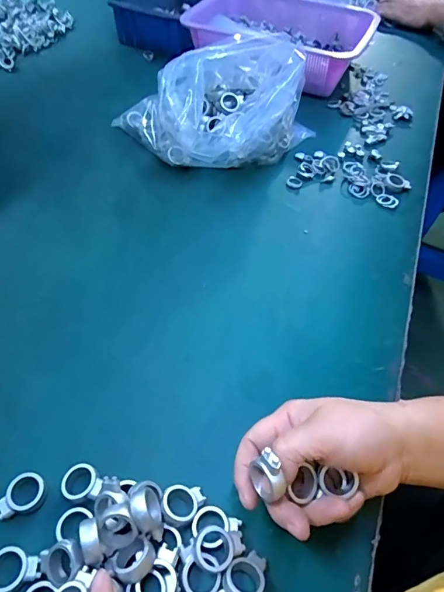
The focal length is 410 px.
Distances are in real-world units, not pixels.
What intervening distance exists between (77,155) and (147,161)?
103 mm

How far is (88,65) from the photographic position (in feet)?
2.456

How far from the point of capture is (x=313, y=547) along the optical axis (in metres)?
0.289

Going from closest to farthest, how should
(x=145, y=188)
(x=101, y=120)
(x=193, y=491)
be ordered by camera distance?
(x=193, y=491), (x=145, y=188), (x=101, y=120)

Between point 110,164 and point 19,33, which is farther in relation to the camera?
point 19,33

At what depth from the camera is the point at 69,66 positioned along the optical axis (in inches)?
29.33

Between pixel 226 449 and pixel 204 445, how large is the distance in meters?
0.017

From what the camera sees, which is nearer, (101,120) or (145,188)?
(145,188)

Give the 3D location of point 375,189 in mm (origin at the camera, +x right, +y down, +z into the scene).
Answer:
(203, -141, 542)

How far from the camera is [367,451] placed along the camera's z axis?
256 millimetres

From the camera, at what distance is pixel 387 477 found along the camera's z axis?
0.272 meters

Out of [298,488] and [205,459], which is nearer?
[298,488]

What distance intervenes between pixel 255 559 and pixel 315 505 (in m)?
0.059

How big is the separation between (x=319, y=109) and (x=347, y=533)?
62.2 centimetres

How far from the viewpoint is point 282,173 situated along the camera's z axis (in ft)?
1.854

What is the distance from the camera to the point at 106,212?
19.21 inches

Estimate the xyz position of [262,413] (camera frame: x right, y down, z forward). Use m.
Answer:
(0.034, 0.099, 0.346)

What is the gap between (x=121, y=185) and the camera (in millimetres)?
531

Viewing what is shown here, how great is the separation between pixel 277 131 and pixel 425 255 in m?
0.876

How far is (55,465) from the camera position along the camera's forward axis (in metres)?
0.310

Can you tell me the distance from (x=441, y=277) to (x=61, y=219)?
1.177 meters

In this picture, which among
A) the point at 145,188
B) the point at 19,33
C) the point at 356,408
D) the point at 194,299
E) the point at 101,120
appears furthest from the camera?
the point at 19,33

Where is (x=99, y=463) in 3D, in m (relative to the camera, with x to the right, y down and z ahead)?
(-0.094, 0.128, 0.313)
